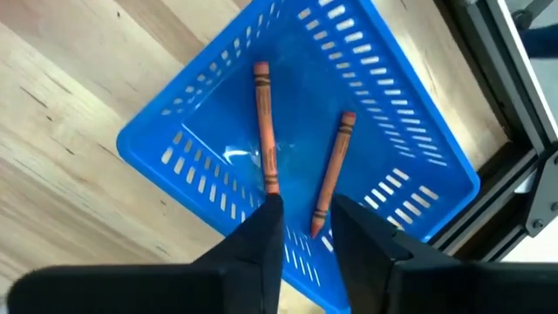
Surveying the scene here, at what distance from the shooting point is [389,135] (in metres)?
0.190

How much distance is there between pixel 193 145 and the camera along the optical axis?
161mm

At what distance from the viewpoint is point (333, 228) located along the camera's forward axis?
0.099 meters

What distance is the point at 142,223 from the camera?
0.177 meters

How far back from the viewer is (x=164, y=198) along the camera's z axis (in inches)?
6.92

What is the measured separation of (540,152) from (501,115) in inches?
1.72

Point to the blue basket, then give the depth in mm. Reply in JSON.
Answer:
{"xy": [296, 131], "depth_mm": 181}

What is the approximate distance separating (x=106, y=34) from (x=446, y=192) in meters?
0.208

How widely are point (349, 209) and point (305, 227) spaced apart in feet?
0.395

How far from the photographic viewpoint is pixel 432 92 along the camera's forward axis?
0.200m

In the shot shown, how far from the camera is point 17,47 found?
135mm

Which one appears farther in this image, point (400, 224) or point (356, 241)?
point (400, 224)

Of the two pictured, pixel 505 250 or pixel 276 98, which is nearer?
pixel 276 98

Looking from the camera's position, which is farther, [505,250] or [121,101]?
[505,250]

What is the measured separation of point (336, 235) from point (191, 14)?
134 mm

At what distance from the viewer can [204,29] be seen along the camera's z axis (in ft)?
0.503

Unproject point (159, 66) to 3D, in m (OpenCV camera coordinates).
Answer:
(-0.068, -0.049, 0.153)

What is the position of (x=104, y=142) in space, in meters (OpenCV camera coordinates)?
(-0.102, -0.008, 0.157)
